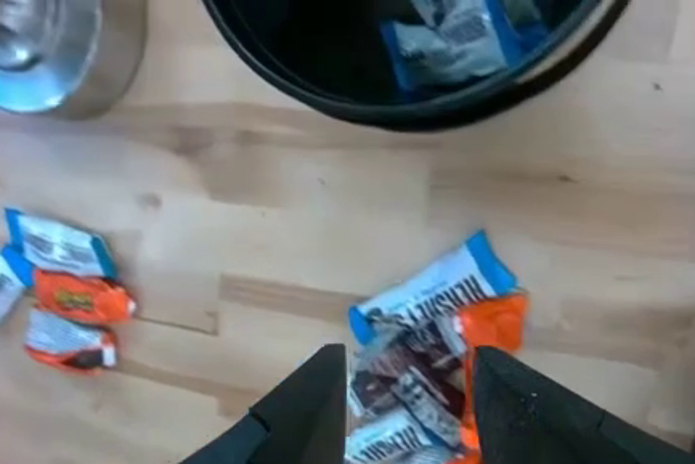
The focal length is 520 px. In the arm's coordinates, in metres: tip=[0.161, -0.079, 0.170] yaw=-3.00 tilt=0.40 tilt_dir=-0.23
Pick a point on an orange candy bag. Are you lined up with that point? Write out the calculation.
Orange candy bag: pixel (89, 299)
Spot straight below the gripper: (522, 254)
Gap right in the image ≈ -0.278 m
Gap up in the image ≈ -0.043 m
Image right, in the arm's axes = (cos(yaw), sin(yaw)) = (cos(-3.00), sin(-3.00)) = (-0.990, -0.141)
Image up, in the arm's axes = (-sin(yaw), cos(yaw)) = (0.141, -0.990)
Move = gap right × image right + gap up × image up = -0.278 × (-0.990, -0.141) + (-0.043) × (0.141, -0.990) = (0.269, 0.082) m
Target = tip + move = (0.161, -0.079) + (0.269, 0.082) = (0.430, 0.003) m
Length of the move = √(0.269² + 0.082²) = 0.281 m
Lined up (within 0.02 m)? 0.281 ≥ 0.02, so no
